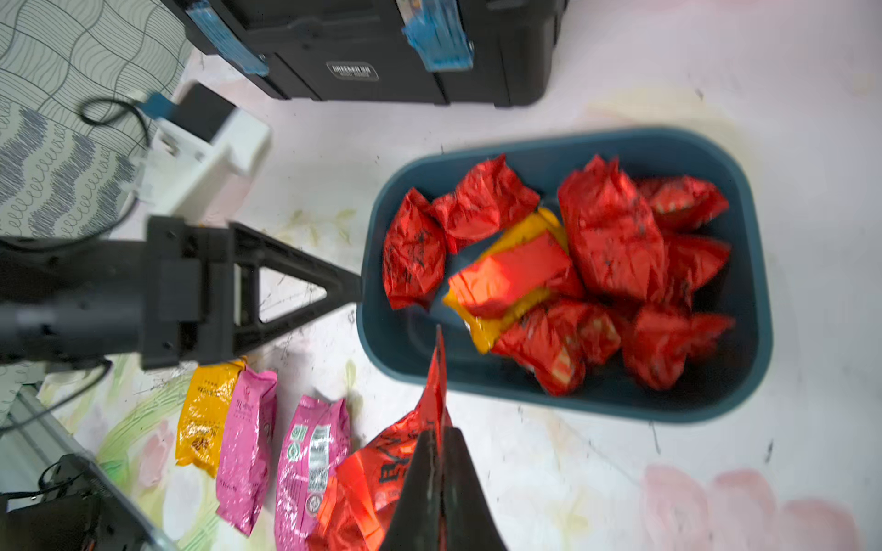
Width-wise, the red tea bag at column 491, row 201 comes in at 1.9 inches.
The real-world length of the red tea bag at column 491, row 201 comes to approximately 2.8 inches.
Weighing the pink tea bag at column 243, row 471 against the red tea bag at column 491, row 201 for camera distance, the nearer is the red tea bag.
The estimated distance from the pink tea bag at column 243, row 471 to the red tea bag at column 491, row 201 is 12.1 inches.
